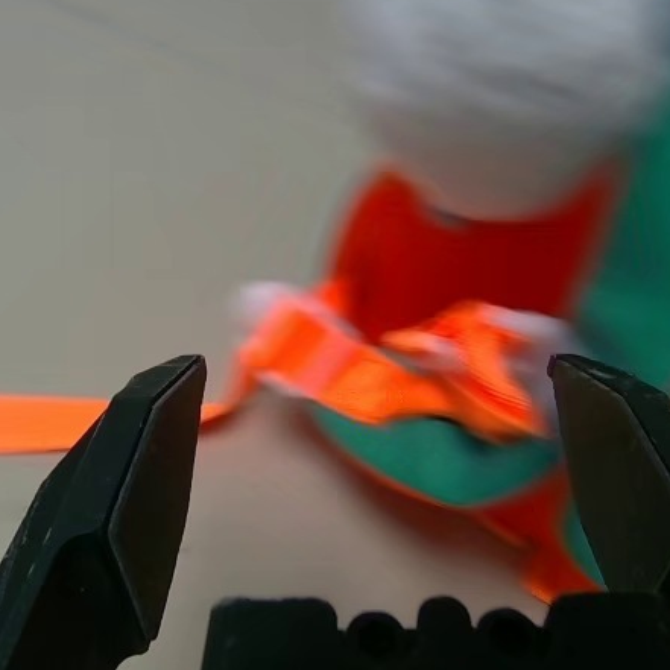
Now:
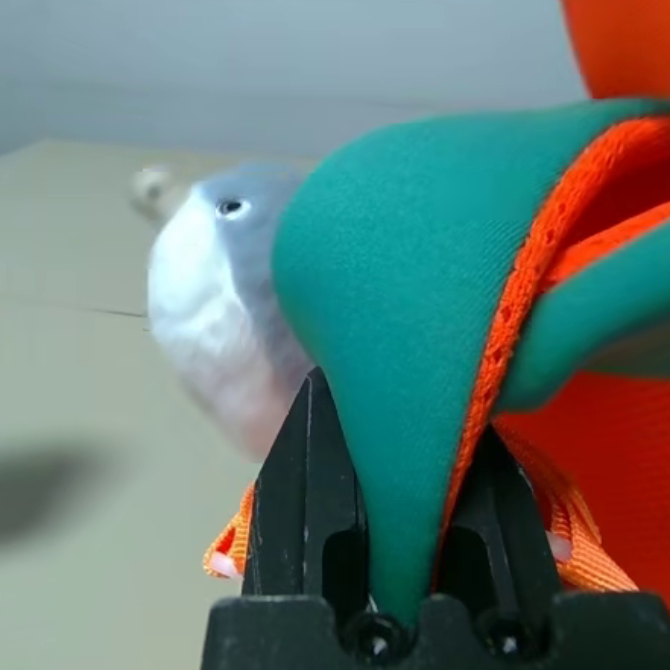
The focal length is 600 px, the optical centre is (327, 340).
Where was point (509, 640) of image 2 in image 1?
on the gripper
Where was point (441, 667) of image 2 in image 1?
on the gripper
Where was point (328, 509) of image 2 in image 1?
moved
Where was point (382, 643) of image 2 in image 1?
on the gripper
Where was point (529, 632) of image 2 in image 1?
on the gripper
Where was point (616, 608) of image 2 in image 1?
on the gripper
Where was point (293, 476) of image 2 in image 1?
on the gripper
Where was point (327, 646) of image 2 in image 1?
on the gripper
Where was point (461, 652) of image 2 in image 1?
on the gripper
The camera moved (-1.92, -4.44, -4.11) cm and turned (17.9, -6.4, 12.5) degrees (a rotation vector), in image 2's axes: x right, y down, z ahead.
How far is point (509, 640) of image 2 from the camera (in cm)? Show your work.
Same point in image 1: it moves with the camera, so can't triangulate
Estimated depth: about 6.9 cm
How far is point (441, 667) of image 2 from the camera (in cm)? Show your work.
Same point in image 1: it moves with the camera, so can't triangulate
Estimated depth: about 6.1 cm
